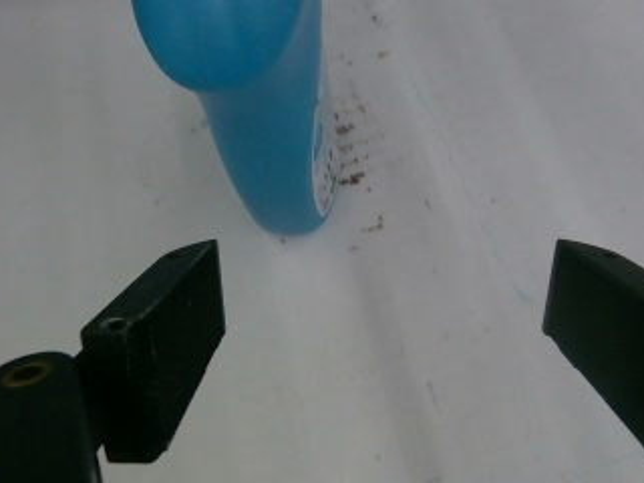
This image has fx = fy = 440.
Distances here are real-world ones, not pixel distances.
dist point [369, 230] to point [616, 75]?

19.4 cm.

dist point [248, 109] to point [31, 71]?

25.8 cm.

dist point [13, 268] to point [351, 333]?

20.5 cm.

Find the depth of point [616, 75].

27.3 cm.

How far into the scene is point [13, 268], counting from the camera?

26.9 cm.

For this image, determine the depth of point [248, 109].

14.6 cm.

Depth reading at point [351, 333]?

23.7 cm.

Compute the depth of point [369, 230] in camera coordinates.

25.5 cm.

